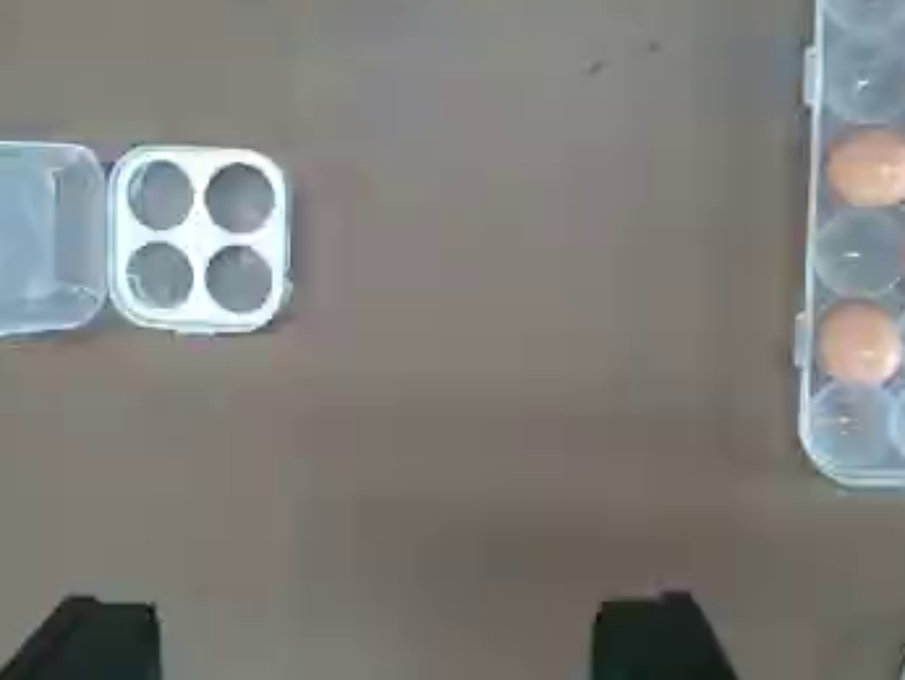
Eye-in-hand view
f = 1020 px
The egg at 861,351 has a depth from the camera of 55 centimeters.
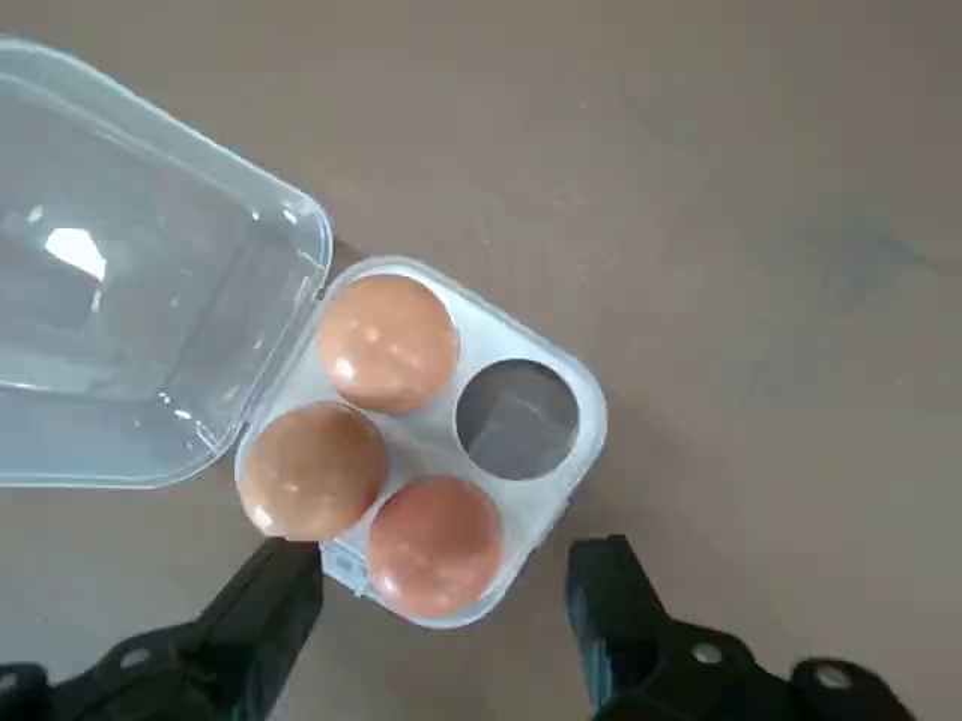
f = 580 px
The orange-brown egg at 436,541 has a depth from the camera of 18 centimeters.
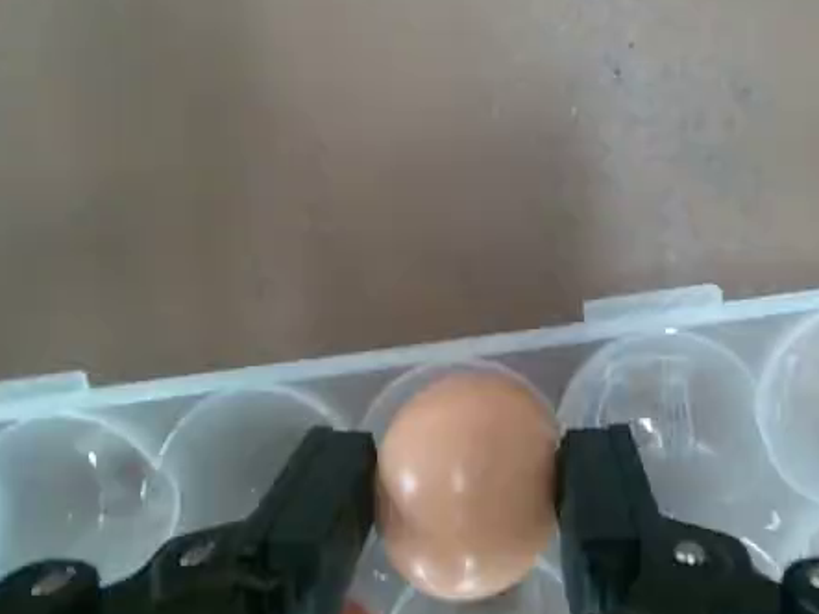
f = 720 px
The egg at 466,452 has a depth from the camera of 12 centimeters.
